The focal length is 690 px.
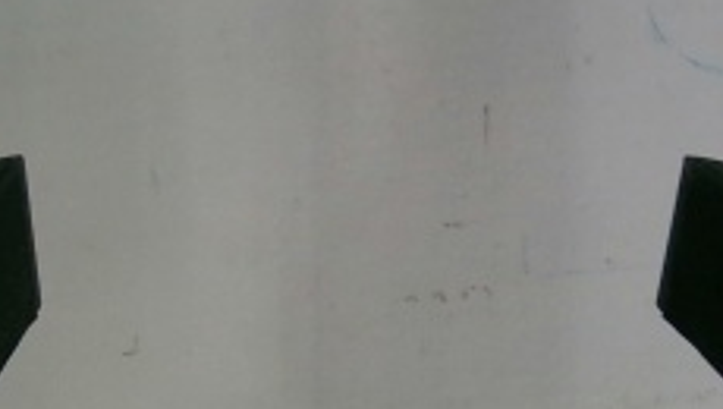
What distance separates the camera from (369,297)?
10.42 inches

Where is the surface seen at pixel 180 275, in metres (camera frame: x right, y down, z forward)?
(-0.068, 0.026, 0.253)

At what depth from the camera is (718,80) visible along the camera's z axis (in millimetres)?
273

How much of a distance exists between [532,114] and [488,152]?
2.2 centimetres

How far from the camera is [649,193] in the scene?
0.903 feet

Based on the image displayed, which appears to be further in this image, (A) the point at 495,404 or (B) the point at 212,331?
(A) the point at 495,404

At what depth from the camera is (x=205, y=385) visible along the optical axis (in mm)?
260

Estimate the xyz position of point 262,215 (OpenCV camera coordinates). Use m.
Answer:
(-0.037, 0.004, 0.254)

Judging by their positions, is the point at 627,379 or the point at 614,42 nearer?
the point at 614,42

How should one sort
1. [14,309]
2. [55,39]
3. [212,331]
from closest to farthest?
[14,309]
[55,39]
[212,331]

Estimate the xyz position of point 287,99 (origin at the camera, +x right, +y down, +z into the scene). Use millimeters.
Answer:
(-28, -39, 249)

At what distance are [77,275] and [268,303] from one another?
0.237 ft

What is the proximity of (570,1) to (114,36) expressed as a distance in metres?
0.170

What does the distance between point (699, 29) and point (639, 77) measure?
0.029 meters

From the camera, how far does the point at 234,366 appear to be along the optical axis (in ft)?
0.855

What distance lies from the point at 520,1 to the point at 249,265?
14.1 centimetres

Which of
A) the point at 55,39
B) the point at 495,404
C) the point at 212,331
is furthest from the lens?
the point at 495,404

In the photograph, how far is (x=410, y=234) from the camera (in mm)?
263

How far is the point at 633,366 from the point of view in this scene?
285 mm

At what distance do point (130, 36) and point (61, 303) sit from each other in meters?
0.102

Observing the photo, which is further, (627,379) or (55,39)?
(627,379)

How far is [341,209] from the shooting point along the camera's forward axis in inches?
10.16

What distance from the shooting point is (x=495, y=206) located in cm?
26.7
